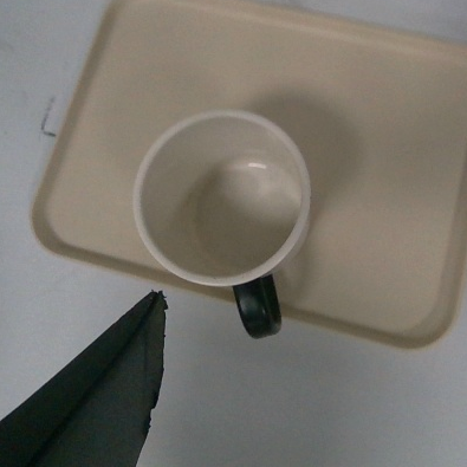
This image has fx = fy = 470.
- need to line the fingers up with the mug at <222, 183>, which way, left or right?
= left
- After going 20 in forward, am I still short of the mug at <222, 183>? Reply YES or NO.
= NO
